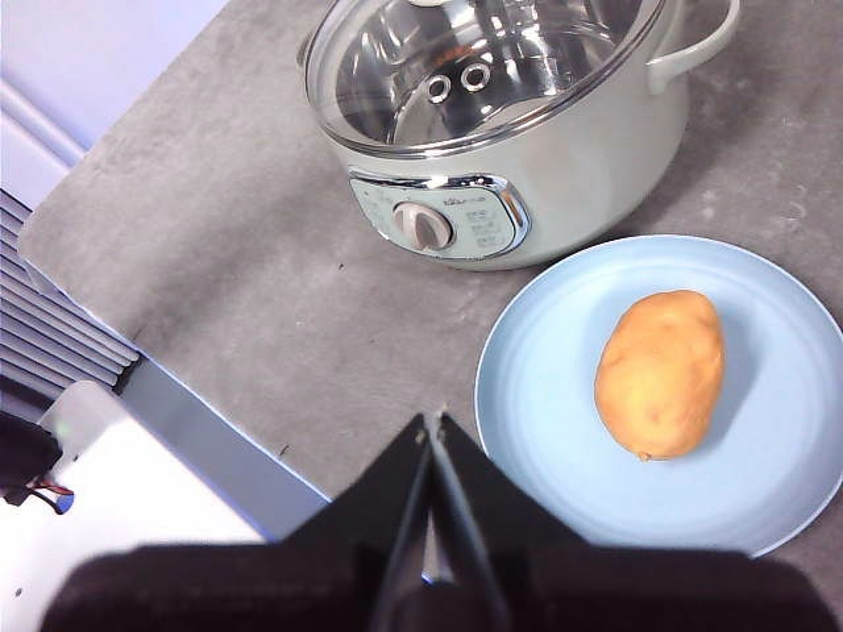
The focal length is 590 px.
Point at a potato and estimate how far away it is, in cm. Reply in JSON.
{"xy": [659, 373], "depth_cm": 29.7}
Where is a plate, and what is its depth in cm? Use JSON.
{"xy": [553, 396], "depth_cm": 37.0}
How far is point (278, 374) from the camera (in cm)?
46.5
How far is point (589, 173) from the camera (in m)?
0.35
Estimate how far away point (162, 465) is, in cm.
46.2
